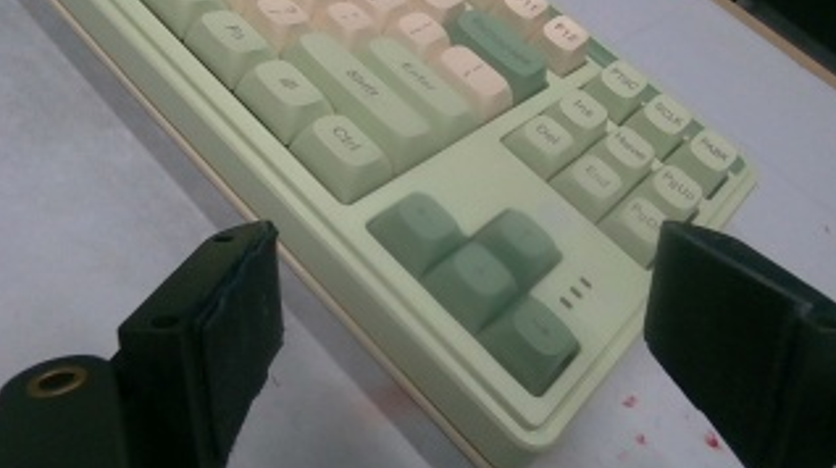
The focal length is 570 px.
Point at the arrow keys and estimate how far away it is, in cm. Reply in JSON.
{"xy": [474, 282], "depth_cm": 13.2}
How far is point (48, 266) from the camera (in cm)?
13.1
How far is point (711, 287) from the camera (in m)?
0.085
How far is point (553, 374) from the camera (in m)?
0.129
